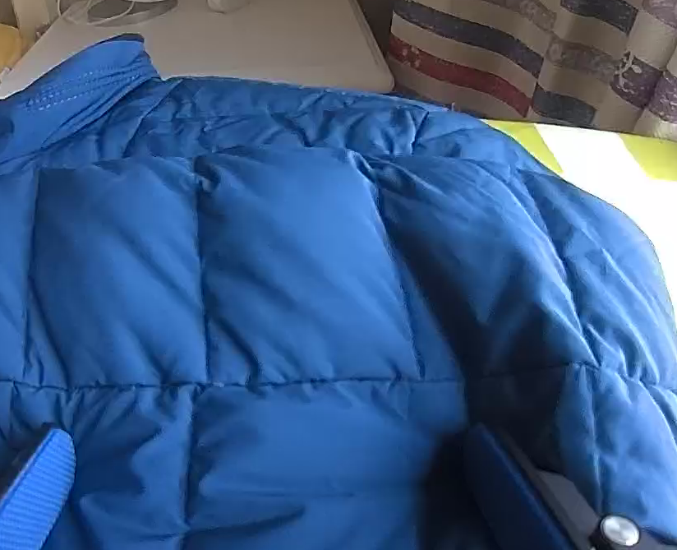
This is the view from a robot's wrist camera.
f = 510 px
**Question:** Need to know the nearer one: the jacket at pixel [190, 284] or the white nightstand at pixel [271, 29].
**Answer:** The jacket

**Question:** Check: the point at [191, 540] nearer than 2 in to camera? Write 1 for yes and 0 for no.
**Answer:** 0

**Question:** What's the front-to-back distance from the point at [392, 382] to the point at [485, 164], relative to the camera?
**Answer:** About 1.8 in

